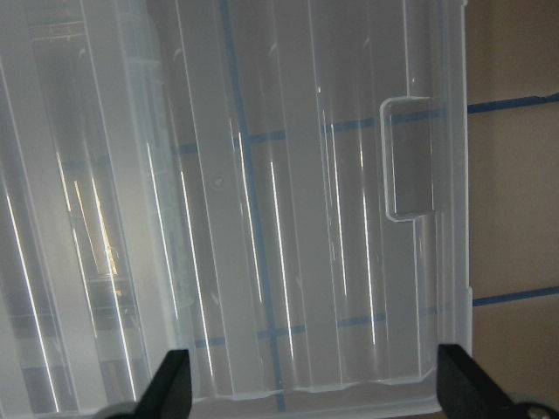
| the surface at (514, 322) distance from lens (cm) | 52 |
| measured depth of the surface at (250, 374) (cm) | 52 |
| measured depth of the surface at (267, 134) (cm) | 46 |
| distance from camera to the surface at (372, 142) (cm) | 47 |
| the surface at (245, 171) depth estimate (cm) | 47 |
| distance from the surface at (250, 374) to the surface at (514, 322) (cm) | 35 |
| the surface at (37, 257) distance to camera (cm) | 47 |
